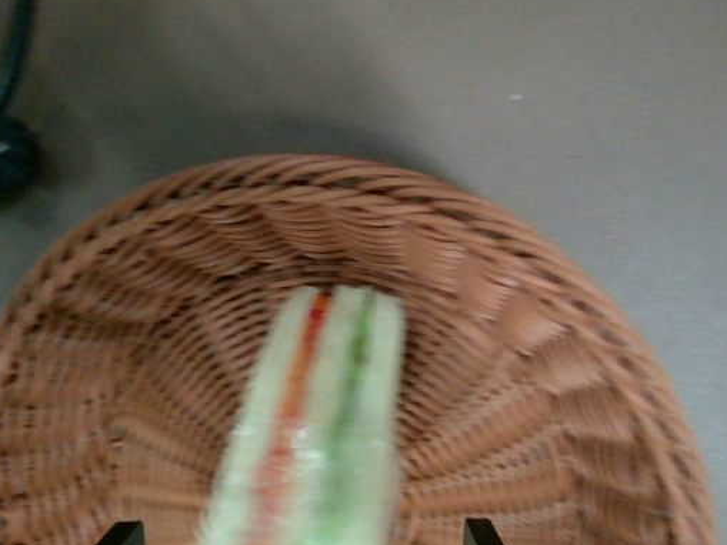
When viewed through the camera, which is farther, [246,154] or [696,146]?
[246,154]

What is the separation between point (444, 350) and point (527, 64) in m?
0.12

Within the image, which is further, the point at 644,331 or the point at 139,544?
the point at 644,331

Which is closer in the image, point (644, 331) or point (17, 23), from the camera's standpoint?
point (644, 331)

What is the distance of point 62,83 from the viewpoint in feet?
0.85

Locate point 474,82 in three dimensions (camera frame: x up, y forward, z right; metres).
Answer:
(0.077, 0.227, 0.045)

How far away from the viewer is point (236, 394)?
0.802 ft

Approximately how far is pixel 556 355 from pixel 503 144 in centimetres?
8.8

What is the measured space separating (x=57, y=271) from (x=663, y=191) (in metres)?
0.23

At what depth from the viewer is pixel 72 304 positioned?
8.43 inches

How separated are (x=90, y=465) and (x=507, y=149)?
0.751ft

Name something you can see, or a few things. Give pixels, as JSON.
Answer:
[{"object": "small triangular clear-wrapped sandwich", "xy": [306, 471]}]

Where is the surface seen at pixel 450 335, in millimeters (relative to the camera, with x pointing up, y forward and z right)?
(-26, 224, 36)

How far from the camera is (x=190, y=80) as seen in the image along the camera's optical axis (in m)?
0.25

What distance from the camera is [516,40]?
22.3cm

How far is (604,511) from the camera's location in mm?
208

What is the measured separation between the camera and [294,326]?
20.5cm

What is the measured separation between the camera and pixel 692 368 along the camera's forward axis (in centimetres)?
22.0
